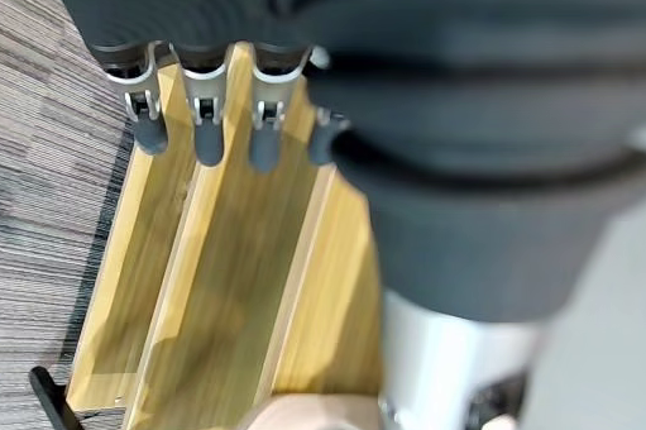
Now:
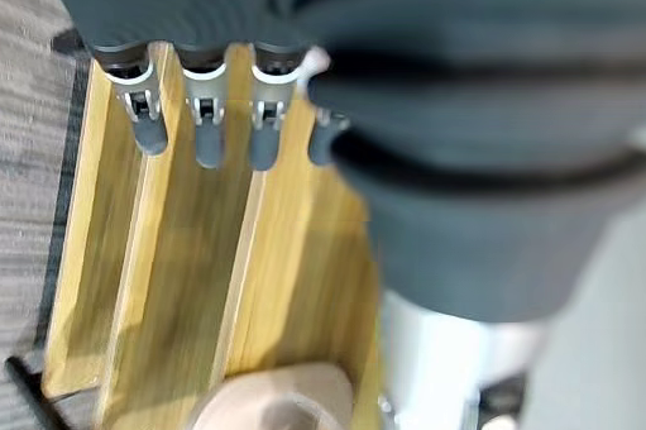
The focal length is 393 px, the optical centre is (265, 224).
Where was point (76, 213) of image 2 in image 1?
[118, 225]
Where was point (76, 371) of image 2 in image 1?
[99, 389]
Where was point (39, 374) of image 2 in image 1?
[63, 388]
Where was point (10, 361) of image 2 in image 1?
[35, 371]
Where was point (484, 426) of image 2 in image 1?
on the gripper
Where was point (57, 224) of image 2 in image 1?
[98, 236]
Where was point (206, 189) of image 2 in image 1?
[256, 201]
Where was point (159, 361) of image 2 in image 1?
[190, 379]
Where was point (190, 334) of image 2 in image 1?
[222, 355]
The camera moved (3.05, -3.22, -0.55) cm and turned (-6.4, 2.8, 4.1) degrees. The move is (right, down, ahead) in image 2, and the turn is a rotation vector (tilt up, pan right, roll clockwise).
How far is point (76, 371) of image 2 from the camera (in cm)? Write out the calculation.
Match in image 1: (99, 389)
Lens distortion: small
With the camera's turn undone = (99, 389) rotated by (6.4, -2.8, -4.1) degrees = (94, 354)
Disparity in x = 94 − 76 = 18 px
Pixels from centre = 94 − 265 = -171 px
Depth = (focal length × move right − pixels from centre × move ahead) / disparity = (393 × 3.05 − (-171) × (-0.55)) / 18 = (1198.65 − 94.05) / 18 = 1104.6 / 18 = 61.4 cm
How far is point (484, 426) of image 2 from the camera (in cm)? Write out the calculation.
Match in image 1: it moves with the camera, so can't triangulate
Depth by eye ≈ 6.5 cm
